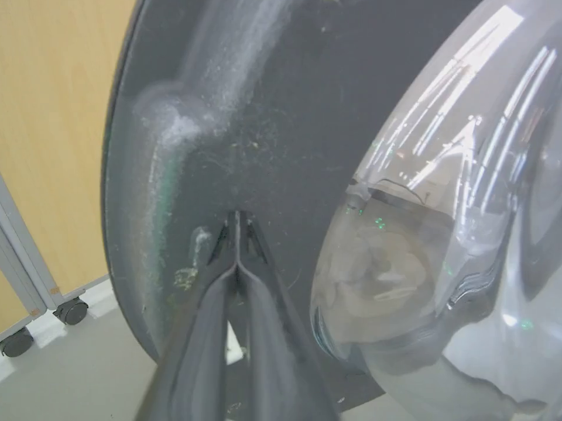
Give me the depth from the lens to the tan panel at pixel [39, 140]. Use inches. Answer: 19.4 inches
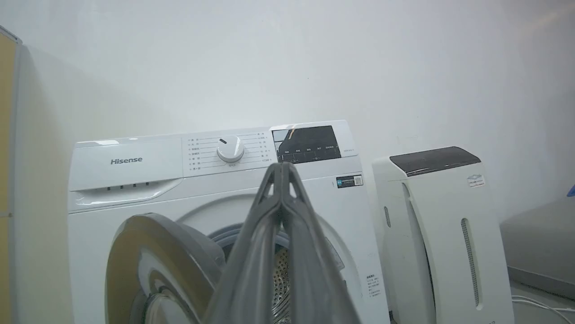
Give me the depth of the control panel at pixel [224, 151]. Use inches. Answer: 16.9 inches
